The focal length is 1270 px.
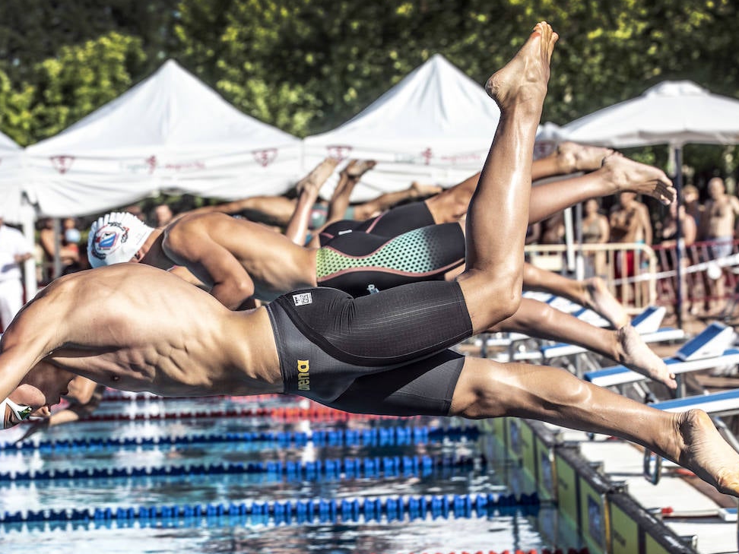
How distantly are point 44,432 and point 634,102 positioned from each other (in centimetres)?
737

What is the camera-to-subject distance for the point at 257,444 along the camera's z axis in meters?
11.6

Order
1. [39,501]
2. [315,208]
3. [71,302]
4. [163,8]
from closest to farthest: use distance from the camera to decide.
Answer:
[71,302]
[39,501]
[315,208]
[163,8]

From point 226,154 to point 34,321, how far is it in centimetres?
1098

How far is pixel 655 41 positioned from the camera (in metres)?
32.8

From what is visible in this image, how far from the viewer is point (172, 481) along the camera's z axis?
32.5 ft

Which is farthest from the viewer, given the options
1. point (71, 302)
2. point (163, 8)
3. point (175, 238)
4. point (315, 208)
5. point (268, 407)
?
point (163, 8)

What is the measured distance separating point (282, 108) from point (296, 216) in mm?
27822

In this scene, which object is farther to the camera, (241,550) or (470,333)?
(241,550)

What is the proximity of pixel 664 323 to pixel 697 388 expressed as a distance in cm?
773

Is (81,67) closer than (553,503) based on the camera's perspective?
No

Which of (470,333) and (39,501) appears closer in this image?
(470,333)

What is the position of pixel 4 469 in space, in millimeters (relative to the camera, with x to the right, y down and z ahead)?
(-3076, 1619, 10583)

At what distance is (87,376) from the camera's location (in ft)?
13.3

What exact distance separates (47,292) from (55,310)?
0.39 ft

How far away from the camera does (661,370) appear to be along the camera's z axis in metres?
5.31

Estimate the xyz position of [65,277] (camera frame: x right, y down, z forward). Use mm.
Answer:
(-939, 2, 3897)

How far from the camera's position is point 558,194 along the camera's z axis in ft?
17.8

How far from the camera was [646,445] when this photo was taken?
425 centimetres

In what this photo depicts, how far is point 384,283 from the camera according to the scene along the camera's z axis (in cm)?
564

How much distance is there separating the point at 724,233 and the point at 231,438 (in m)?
7.45

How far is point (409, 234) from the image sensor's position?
5.71 metres

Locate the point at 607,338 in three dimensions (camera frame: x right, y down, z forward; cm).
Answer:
(103, 27, 549)
